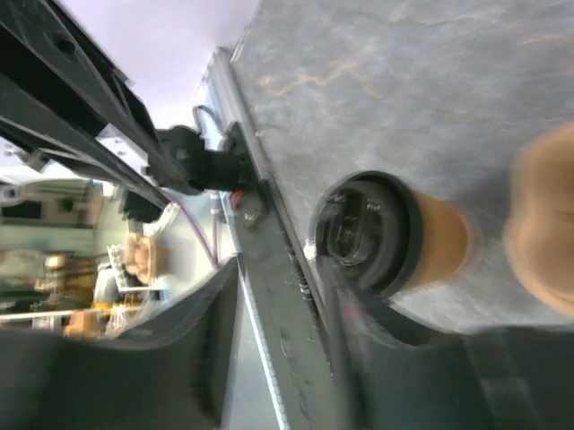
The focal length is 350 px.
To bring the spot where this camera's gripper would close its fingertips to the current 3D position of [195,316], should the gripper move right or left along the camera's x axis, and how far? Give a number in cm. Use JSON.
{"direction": "left", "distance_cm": 2.0}

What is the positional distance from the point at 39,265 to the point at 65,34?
17.896 ft

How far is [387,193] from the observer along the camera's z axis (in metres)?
0.213

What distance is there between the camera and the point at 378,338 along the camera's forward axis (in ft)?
0.218

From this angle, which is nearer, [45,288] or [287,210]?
[287,210]

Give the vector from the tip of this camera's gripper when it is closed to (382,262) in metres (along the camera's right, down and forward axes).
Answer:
(0.059, 0.007, 0.057)

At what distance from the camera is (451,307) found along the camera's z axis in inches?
10.92

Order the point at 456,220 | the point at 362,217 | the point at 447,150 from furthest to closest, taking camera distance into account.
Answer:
the point at 447,150
the point at 456,220
the point at 362,217

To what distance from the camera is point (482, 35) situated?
0.899 feet

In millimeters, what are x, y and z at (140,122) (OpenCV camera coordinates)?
(-87, -56, 210)

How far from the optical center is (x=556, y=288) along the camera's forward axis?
0.190 meters

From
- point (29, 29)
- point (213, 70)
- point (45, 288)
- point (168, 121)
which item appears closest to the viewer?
point (29, 29)

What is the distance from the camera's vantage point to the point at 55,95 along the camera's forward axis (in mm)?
171

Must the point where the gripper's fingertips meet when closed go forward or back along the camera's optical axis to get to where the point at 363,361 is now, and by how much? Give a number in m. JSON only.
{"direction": "back", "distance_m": 0.084}

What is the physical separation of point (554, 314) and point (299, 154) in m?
0.316

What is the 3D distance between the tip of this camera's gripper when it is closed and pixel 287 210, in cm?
32.3

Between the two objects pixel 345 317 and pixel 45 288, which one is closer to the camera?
pixel 345 317

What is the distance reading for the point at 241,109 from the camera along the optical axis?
1.947ft

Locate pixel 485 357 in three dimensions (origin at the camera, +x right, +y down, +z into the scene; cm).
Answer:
(1.9, 1.3, 3.3)

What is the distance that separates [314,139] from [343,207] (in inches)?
8.64

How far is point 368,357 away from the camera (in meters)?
0.062

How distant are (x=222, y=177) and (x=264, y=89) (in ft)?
0.506

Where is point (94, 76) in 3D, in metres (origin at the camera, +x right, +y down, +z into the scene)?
(-0.091, -0.066, 0.165)

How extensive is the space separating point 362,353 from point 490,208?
9.45 inches

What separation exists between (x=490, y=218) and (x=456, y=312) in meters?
0.078

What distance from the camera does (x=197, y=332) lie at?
0.242ft

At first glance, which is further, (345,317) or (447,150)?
(447,150)
